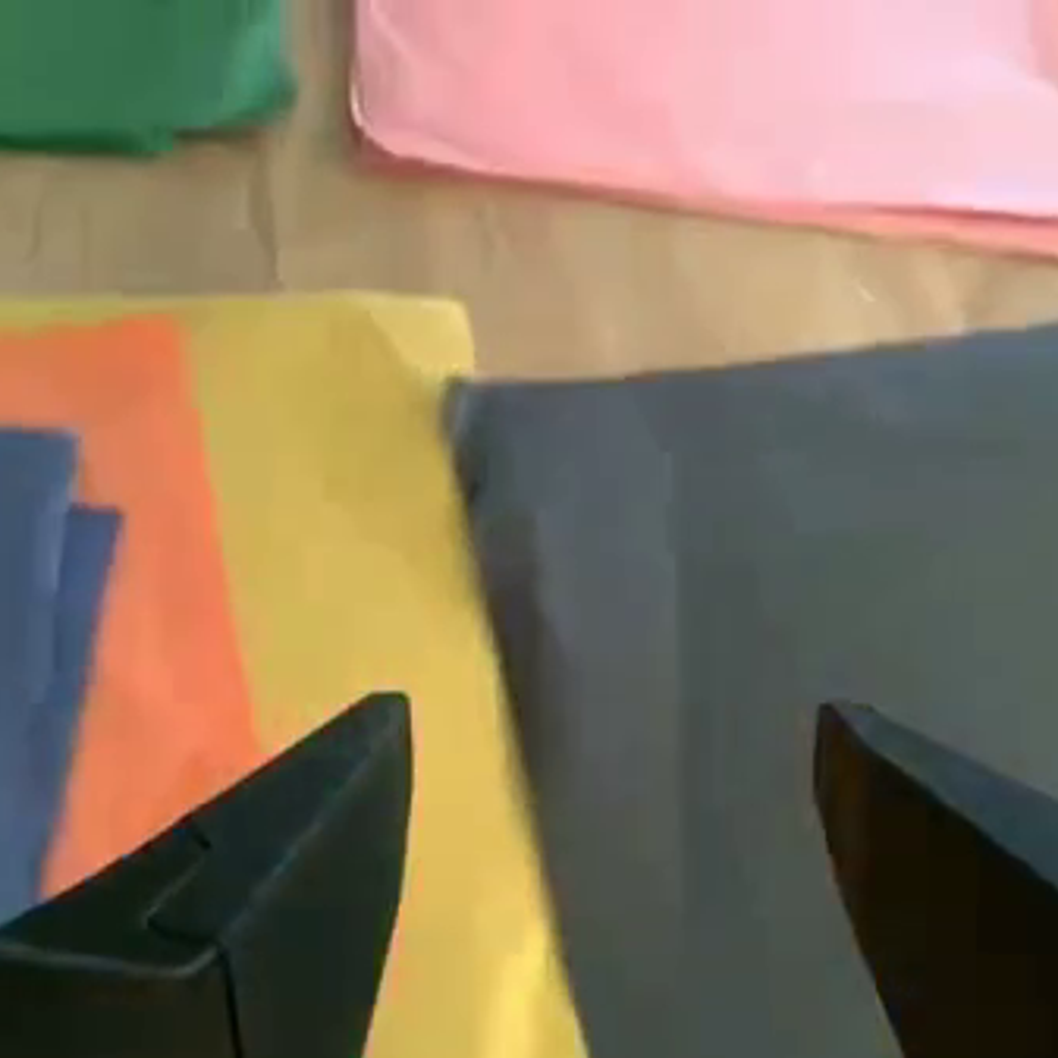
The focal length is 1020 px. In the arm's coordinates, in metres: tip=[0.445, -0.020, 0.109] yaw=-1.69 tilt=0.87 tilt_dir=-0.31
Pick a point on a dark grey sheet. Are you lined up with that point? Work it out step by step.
Dark grey sheet: at (937, 629)
Where the gripper would land if lowered vertically: (455, 917)
Gap right in the picture ≈ 0.128 m
Gap up in the picture ≈ 0.079 m
Picture right, in the arm's axes = (cos(yaw), sin(yaw)) = (cos(-1.69), sin(-1.69)) = (-0.119, -0.993)
Picture up, in the arm's axes = (-sin(yaw), cos(yaw)) = (0.993, -0.119)
Move = gap right × picture right + gap up × picture up = 0.128 × (-0.119, -0.993) + 0.079 × (0.993, -0.119) = (0.063, -0.137) m
Target = tip + move = (0.445, -0.020) + (0.063, -0.137) = (0.508, -0.157) m
Length of the move = √(0.063² + (-0.137)²) = 0.151 m
Lined up (within 0.02 m)? 0.151 ≥ 0.02, so no
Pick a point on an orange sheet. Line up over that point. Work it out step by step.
Orange sheet: at (133, 598)
Where the gripper would land if lowered vertically: (455, 917)
Gap right in the picture ≈ -0.074 m
Gap up in the picture ≈ 0.065 m
Picture right, in the arm's axes = (cos(yaw), sin(yaw)) = (cos(-1.69), sin(-1.69)) = (-0.119, -0.993)
Picture up, in the arm's axes = (-sin(yaw), cos(yaw)) = (0.993, -0.119)
Move = gap right × picture right + gap up × picture up = -0.074 × (-0.119, -0.993) + 0.065 × (0.993, -0.119) = (0.073, 0.066) m
Target = tip + move = (0.445, -0.020) + (0.073, 0.066) = (0.518, 0.046) m
Length of the move = √(0.073² + 0.066²) = 0.098 m
Already lined up (within 0.02 m)? 0.098 ≥ 0.02, so no
